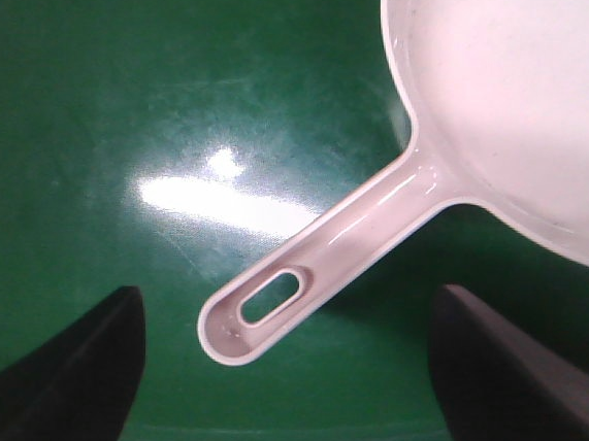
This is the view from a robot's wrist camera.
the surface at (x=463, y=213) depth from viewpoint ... 10.9 inches
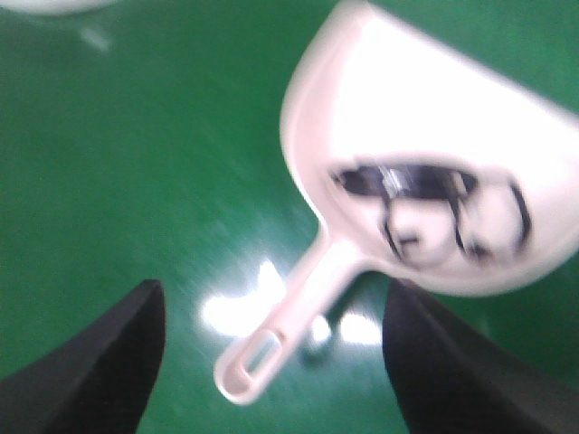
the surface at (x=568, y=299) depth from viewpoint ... 12.1 inches
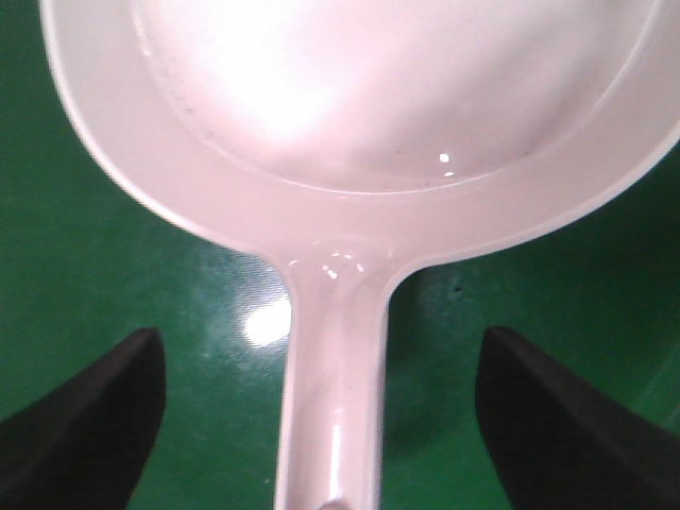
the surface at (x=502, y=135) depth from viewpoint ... 7.7 inches
